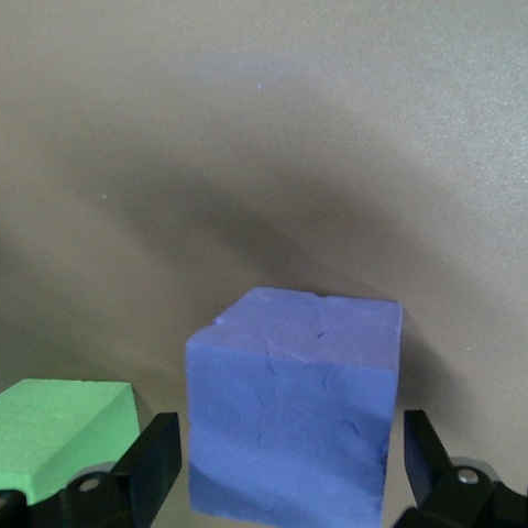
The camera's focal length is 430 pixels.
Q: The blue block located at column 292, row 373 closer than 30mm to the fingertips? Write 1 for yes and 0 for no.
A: 0
